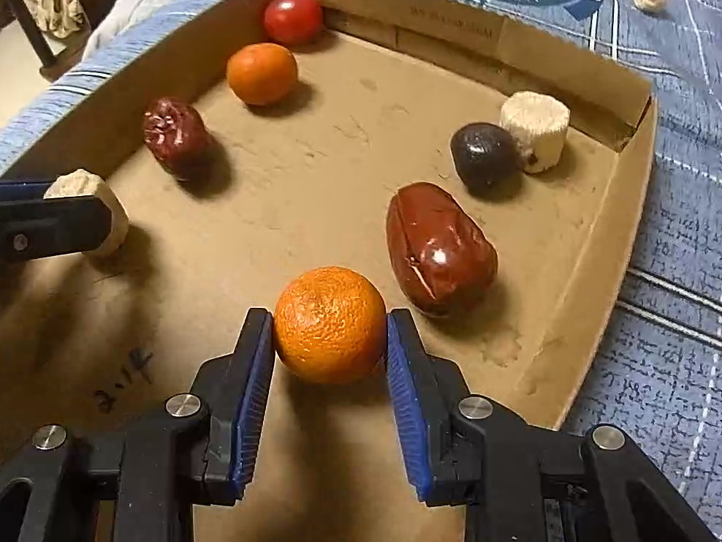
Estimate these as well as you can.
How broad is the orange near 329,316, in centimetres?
2.9 centimetres.

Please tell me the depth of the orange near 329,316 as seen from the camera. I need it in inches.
4.4 inches.

